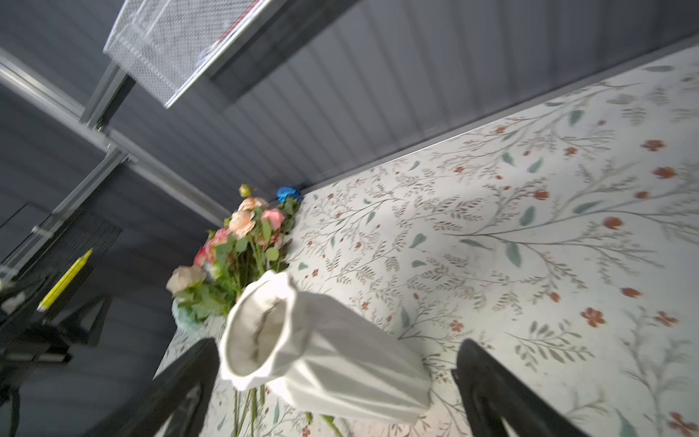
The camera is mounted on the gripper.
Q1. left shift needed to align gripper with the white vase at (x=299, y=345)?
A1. Yes

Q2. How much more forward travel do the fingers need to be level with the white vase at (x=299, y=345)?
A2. Roughly 1.6 in ahead of the tips.

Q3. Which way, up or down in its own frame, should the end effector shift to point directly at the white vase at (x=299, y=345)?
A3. It's down in the gripper's frame.

